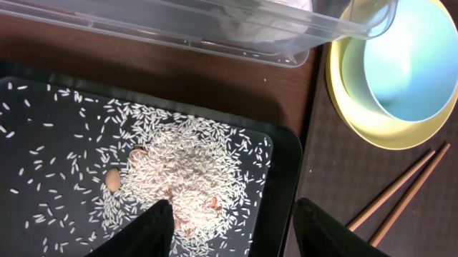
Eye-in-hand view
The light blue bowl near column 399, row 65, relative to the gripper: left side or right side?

Right.

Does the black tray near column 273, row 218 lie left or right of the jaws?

Right.

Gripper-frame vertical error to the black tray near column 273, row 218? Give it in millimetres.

Down by 111 mm.

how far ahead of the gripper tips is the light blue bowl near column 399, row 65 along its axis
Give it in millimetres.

208 mm.

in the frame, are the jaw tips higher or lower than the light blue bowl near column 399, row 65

Lower.

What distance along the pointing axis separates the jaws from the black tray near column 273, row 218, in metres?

0.099 m.

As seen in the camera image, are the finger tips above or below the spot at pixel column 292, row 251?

Above.

